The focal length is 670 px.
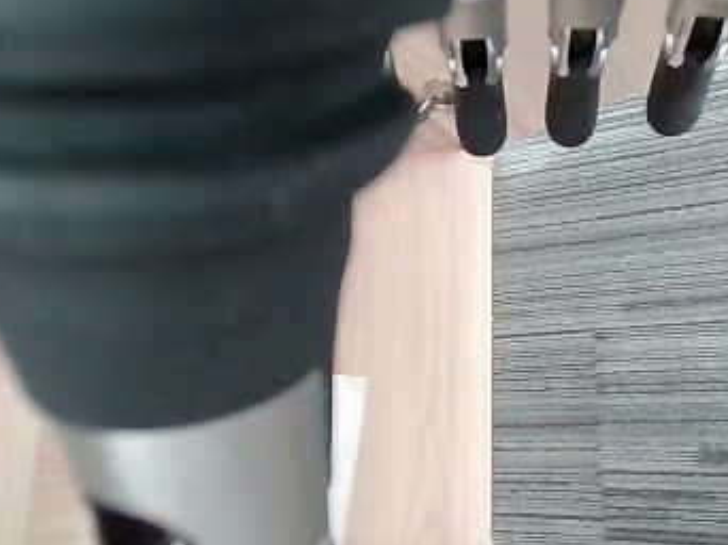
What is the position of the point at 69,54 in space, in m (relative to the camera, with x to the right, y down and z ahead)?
(-0.020, -0.015, 0.049)

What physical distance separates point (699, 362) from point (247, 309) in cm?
57.3

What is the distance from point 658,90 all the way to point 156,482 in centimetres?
15.2

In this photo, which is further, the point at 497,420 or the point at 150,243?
the point at 497,420

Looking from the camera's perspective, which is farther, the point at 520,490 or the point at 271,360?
the point at 520,490

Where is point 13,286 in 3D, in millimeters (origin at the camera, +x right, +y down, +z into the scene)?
(-28, 1, 59)

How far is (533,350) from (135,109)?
23.77 inches

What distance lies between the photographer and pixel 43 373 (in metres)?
0.065

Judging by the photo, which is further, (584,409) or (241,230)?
(584,409)

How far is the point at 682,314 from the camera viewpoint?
22.22 inches

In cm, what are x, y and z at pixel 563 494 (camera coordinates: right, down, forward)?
(17.7, 19.8, 57.0)

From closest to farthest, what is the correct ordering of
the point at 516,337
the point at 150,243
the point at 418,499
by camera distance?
the point at 150,243 < the point at 418,499 < the point at 516,337

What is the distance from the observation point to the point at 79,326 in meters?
0.061

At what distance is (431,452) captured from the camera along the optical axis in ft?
1.803

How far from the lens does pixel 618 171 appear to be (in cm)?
63.2

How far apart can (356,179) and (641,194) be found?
0.613m

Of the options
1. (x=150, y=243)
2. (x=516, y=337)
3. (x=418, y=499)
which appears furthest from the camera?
(x=516, y=337)

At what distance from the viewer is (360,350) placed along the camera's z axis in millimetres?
596

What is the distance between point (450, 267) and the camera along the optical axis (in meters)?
0.608

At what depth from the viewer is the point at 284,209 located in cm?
5.9

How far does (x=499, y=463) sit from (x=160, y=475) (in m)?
0.578

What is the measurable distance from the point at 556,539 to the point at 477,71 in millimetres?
509

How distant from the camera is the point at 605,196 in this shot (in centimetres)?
63.1
